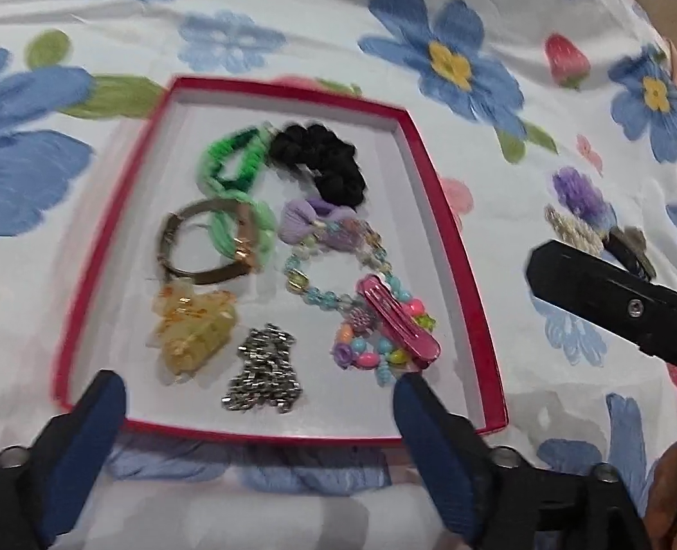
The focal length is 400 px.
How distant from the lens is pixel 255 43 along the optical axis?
0.367 meters

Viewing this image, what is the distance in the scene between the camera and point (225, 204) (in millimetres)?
224

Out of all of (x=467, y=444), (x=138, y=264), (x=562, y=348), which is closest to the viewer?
(x=467, y=444)

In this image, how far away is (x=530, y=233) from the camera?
346 mm

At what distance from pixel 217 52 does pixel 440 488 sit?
16.42 inches

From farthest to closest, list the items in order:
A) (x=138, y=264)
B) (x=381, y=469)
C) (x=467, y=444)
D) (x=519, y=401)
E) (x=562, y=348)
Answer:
(x=562, y=348), (x=519, y=401), (x=138, y=264), (x=381, y=469), (x=467, y=444)

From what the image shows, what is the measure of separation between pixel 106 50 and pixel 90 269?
10.71 inches

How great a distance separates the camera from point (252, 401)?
0.177m

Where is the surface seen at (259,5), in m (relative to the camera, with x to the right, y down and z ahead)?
(-0.078, -0.321, 0.386)

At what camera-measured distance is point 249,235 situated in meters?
0.201

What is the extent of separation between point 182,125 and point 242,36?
160 millimetres

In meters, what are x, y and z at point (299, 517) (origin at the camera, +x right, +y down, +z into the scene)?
(-0.010, 0.087, 0.123)

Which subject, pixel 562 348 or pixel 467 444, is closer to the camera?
pixel 467 444

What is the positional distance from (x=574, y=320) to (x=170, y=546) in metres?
0.339

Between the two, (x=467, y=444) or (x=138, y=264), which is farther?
(x=138, y=264)

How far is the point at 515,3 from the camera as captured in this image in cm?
49.7

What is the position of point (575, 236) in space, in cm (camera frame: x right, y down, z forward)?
(26.3, -4.0, 37.8)

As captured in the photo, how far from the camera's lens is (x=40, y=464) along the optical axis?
57 mm

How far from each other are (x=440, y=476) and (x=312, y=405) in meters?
0.111

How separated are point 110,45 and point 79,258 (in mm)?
261

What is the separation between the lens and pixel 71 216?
0.644 ft

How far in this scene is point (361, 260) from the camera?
0.822ft
